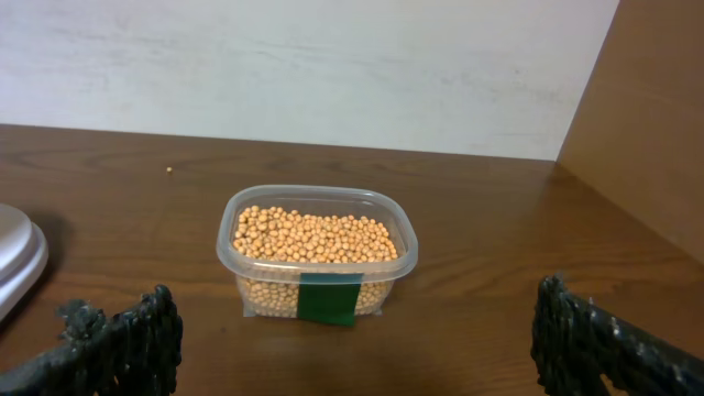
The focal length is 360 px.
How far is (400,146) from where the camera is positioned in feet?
2.122

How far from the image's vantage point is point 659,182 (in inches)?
20.02

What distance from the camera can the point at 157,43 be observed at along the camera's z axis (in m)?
0.507

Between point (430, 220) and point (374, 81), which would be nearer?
point (430, 220)

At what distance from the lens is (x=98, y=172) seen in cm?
45.9

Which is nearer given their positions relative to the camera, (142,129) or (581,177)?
(142,129)

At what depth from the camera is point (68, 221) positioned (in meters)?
0.370

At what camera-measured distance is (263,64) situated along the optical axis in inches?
21.35

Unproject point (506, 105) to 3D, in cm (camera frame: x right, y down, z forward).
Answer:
(28.2, -16.2, 63.4)

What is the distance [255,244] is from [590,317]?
0.818 ft

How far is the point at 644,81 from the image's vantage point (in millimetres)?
533

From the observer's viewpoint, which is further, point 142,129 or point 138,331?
point 142,129

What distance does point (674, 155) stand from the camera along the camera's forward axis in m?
0.489

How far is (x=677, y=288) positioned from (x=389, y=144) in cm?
43.1

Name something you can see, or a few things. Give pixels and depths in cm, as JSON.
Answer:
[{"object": "plain green sticker", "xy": [329, 299], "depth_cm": 27.5}, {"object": "brown board", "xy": [649, 131], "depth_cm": 52.2}]

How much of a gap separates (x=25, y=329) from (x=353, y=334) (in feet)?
0.805

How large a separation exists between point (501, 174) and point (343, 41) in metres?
0.344

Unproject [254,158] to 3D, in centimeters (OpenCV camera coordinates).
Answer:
(-14.4, -5.7, 54.7)
